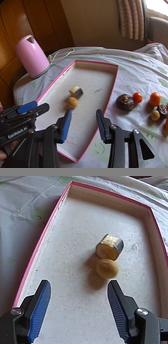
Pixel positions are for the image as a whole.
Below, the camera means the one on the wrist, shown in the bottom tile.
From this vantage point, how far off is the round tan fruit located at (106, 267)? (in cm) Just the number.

18

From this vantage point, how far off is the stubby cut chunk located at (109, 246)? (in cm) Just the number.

19

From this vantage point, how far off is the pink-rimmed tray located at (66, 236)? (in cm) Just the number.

22

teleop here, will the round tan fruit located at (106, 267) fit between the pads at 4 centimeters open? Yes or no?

Yes.

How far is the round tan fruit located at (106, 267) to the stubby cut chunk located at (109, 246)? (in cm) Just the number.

3

